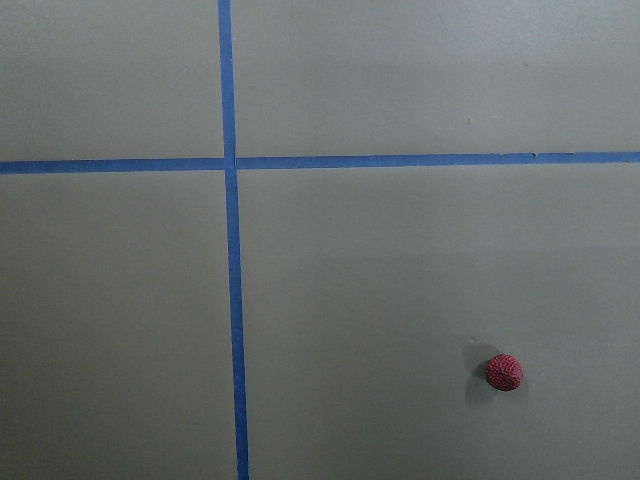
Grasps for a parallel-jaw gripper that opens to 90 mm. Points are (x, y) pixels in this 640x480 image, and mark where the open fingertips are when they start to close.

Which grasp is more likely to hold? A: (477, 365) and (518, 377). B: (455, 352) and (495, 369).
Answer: A

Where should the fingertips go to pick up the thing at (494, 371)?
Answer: [[483, 395], [515, 344]]

